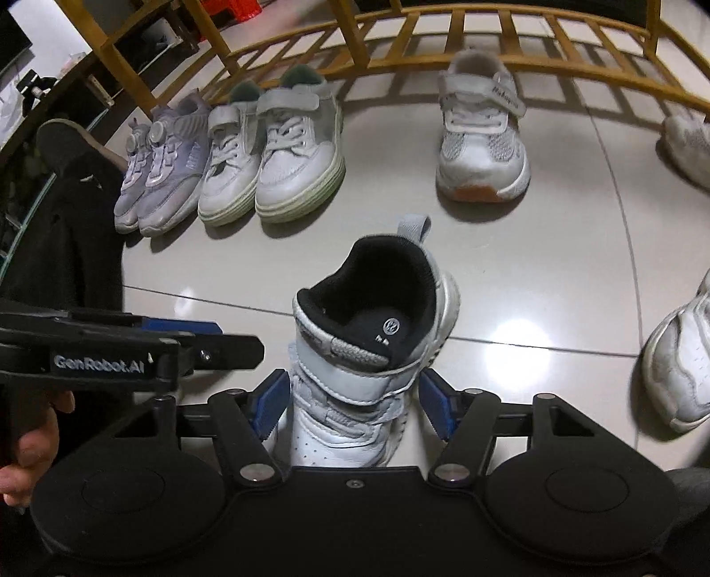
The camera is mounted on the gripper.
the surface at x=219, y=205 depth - 28.5 cm
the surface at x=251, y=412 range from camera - 9.8 cm
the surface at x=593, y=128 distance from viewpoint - 23.0 cm
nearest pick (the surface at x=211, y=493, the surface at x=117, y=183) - the surface at x=211, y=493
